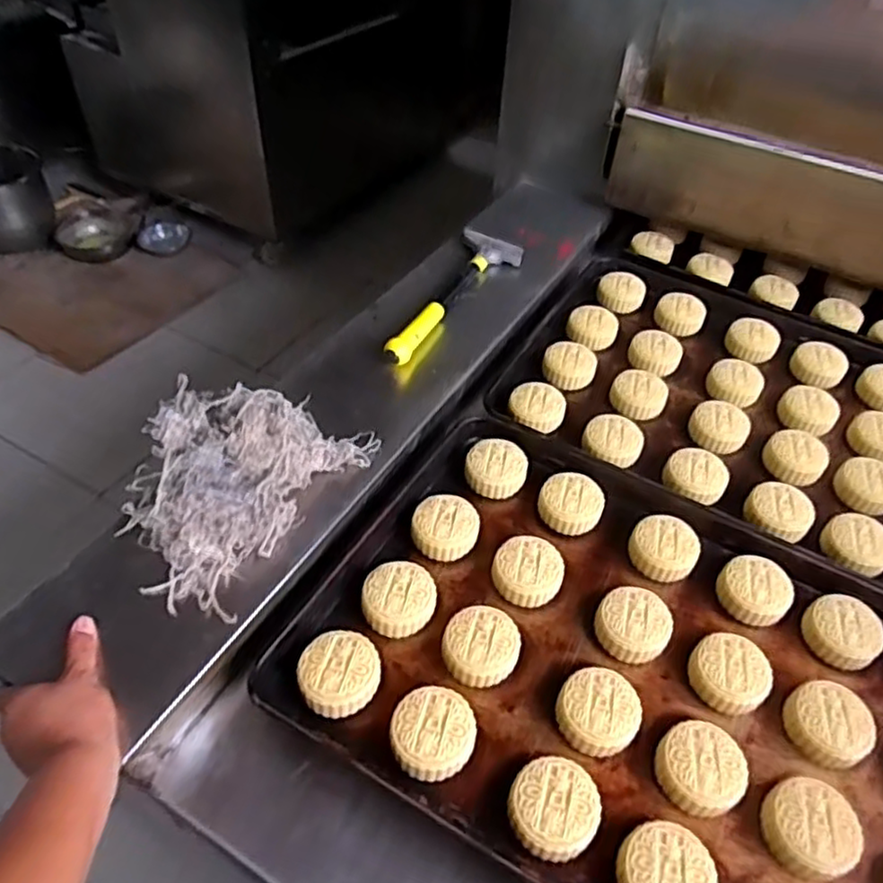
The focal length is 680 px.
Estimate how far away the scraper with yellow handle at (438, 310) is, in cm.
90.7
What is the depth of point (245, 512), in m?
0.627
